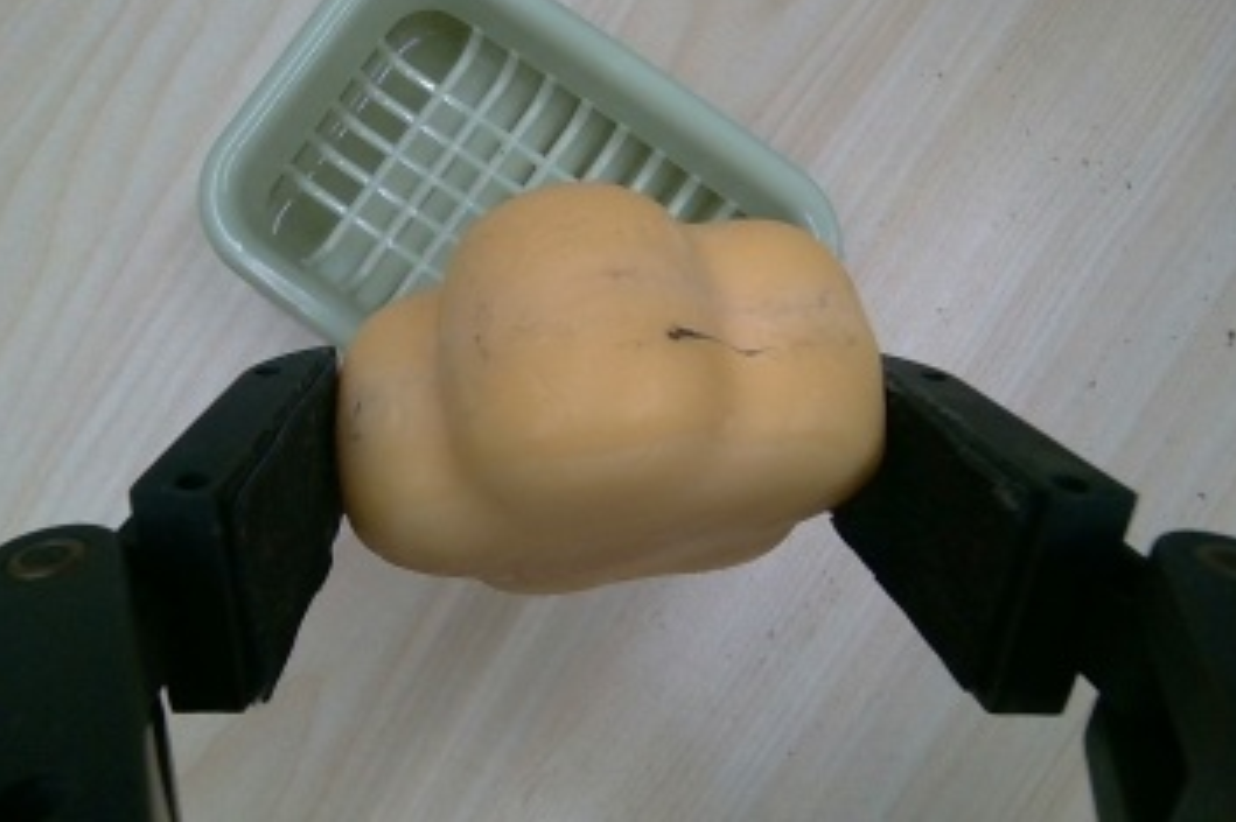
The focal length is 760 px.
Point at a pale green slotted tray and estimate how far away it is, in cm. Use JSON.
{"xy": [449, 96], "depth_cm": 17.6}
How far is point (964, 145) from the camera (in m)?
0.193
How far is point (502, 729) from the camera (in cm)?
18.2
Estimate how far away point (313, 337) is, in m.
0.186
